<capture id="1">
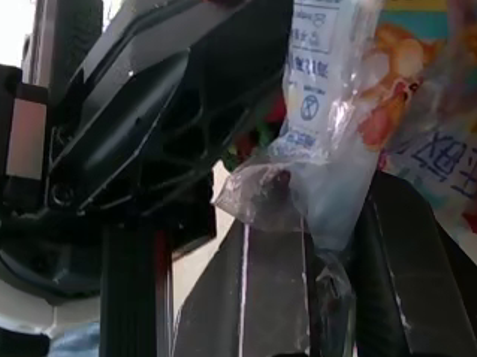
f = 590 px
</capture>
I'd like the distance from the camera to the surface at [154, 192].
12.0 centimeters.
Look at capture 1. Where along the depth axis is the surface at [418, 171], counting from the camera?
9.8 centimeters.
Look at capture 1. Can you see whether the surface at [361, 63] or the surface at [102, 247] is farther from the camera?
The surface at [102, 247].
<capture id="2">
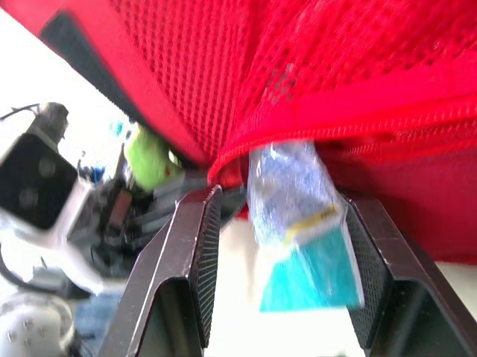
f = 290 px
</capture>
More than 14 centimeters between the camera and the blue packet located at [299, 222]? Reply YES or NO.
NO.
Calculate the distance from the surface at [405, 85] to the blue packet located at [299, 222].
4.1 centimeters.
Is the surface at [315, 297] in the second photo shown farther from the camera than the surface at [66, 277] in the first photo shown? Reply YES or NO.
NO.
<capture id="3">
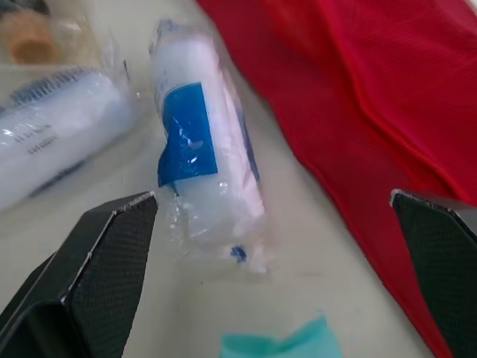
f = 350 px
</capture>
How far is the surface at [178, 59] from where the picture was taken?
14.5 centimeters.
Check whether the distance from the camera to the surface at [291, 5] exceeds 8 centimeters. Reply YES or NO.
YES.
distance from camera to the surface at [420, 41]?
20.9 centimeters.
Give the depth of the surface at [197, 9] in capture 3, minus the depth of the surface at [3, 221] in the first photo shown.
7.6 centimeters.
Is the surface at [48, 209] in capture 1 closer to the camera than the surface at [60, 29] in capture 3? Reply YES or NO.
YES.
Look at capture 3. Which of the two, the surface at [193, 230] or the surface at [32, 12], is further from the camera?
The surface at [32, 12].
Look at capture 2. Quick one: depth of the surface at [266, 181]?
8.1 centimeters.
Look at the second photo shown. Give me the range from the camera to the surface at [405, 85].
6.4 centimeters.
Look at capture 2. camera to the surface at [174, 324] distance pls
6.1 centimeters.
